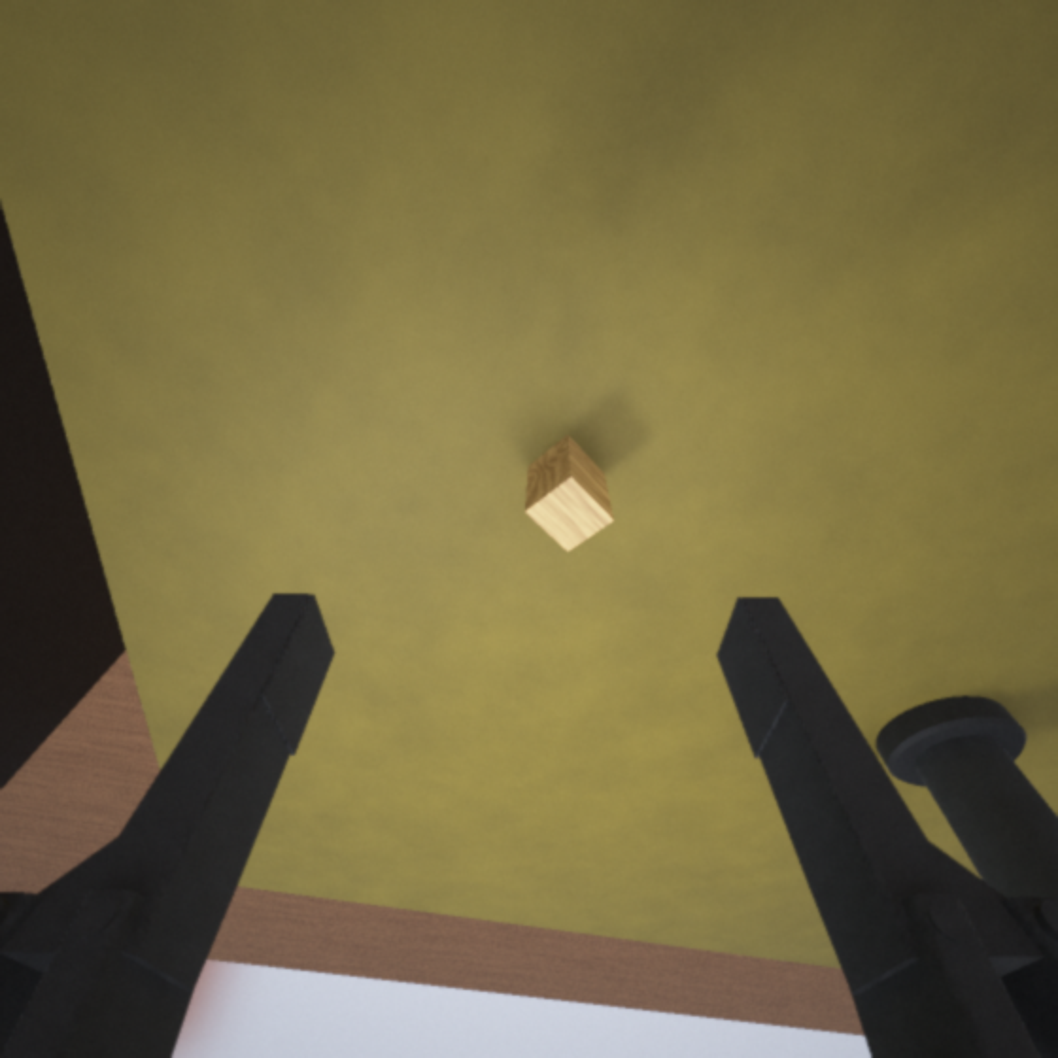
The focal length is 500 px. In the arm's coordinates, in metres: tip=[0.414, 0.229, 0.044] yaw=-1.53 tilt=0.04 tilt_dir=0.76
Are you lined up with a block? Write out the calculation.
Block: at (567, 494)
Spot straight below the gripper: (535, 411)
Error right in the picture ≈ 0.014 m
Error up in the picture ≈ -0.020 m
Picture right, in the arm's axes = (cos(yaw), sin(yaw)) = (cos(-1.53), sin(-1.53)) = (0.041, -0.999)
Picture up, in the arm's axes = (-sin(yaw), cos(yaw)) = (0.999, 0.041)
Move = error right × picture right + error up × picture up = 0.014 × (0.041, -0.999) + (-0.020) × (0.999, 0.041) = (-0.019, -0.015) m
Target = tip + move = (0.414, 0.229) + (-0.019, -0.015) = (0.395, 0.214) m
Length of the move = √((-0.019)² + (-0.015)²) = 0.024 m
Lined up (within 0.02 m)? 0.024 ≥ 0.02, so no
